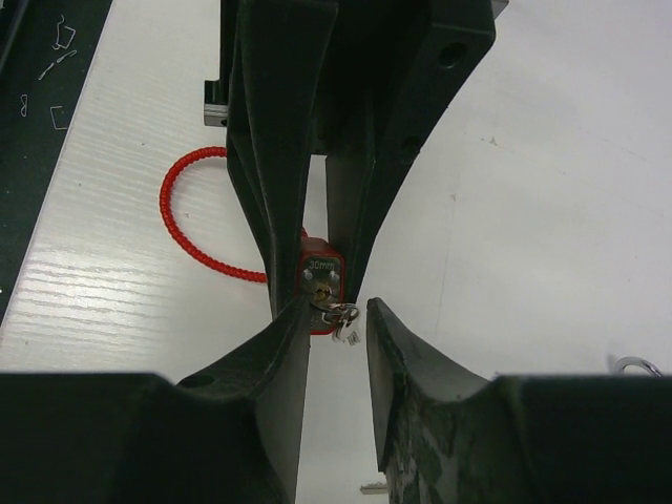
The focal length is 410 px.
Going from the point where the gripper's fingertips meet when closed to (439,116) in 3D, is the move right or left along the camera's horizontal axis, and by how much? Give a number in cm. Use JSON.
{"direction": "right", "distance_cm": 3.1}

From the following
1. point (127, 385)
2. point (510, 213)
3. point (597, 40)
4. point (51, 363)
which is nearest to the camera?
point (127, 385)

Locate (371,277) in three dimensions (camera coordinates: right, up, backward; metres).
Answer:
(0.020, -0.013, -0.265)

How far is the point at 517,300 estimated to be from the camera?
0.305 metres

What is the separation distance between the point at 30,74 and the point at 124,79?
5.0cm

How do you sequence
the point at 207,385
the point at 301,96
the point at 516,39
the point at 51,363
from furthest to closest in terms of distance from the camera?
the point at 516,39 > the point at 51,363 > the point at 301,96 > the point at 207,385

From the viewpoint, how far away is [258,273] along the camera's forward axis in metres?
0.238

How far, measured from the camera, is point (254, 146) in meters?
0.124

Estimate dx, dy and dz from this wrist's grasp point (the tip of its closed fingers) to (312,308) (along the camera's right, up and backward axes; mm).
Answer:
(-10, -1, -4)

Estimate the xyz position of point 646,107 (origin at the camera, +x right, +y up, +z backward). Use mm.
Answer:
(292, 142, -386)

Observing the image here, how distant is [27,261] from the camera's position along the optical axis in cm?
20.0

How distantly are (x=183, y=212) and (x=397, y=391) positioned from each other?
19.0cm

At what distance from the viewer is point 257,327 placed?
0.236m

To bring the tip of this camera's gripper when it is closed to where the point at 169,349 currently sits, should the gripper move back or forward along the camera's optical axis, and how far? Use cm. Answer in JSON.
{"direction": "forward", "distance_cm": 6.9}

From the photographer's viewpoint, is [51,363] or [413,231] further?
[413,231]

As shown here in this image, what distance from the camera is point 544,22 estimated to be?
35.0 centimetres

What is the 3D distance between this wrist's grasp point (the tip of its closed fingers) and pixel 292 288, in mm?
19

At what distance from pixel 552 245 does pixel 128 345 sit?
0.306 meters

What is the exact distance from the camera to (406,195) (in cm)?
28.2

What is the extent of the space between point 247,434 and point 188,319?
18.3 cm

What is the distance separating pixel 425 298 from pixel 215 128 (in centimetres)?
17.1

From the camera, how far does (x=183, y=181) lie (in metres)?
0.230

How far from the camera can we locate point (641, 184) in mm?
371

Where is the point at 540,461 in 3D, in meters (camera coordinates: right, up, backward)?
(0.015, -0.015, -0.030)

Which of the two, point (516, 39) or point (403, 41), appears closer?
point (403, 41)

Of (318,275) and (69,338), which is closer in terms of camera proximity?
(318,275)

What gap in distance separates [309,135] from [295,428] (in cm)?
8.3
